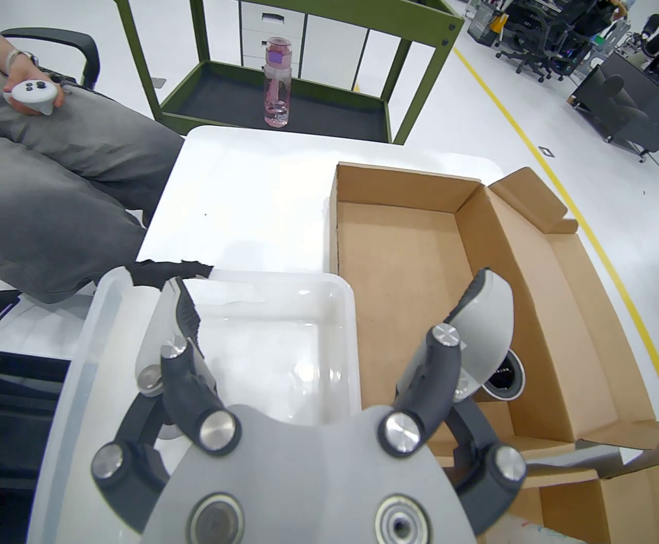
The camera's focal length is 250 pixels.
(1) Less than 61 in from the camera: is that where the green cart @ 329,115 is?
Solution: yes
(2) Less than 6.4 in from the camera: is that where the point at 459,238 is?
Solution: no
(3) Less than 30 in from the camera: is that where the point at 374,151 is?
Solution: yes
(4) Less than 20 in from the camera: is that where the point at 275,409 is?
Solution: yes
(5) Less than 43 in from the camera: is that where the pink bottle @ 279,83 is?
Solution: yes
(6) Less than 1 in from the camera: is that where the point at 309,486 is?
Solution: no
